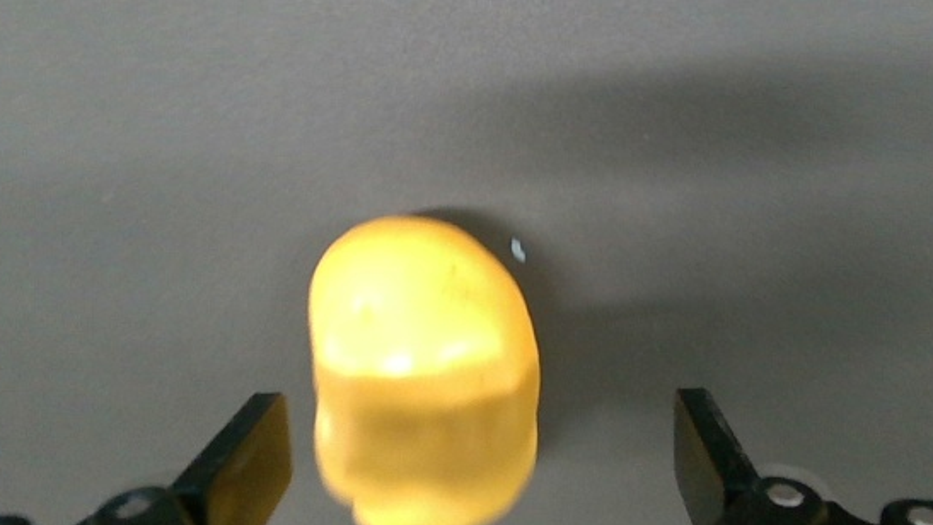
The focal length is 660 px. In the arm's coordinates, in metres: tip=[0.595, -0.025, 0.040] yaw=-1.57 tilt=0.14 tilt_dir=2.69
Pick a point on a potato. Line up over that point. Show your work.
Potato: pixel (422, 384)
Spot straight below the gripper: (485, 425)
Offset right in the picture ≈ -0.015 m
Offset up in the picture ≈ 0.014 m
Picture right, in the arm's axes = (cos(yaw), sin(yaw)) = (cos(-1.57), sin(-1.57)) = (0.001, -1.000)
Picture up, in the arm's axes = (-sin(yaw), cos(yaw)) = (1.000, 0.001)
Move = offset right × picture right + offset up × picture up = -0.015 × (0.001, -1.000) + 0.014 × (1.000, 0.001) = (0.014, 0.015) m
New position = tip + move = (0.595, -0.025) + (0.014, 0.015) = (0.609, -0.010) m
Distance to move = √(0.014² + 0.015²) = 0.021 m
Lined up already (within 0.02 m)? 0.021 ≥ 0.02, so no
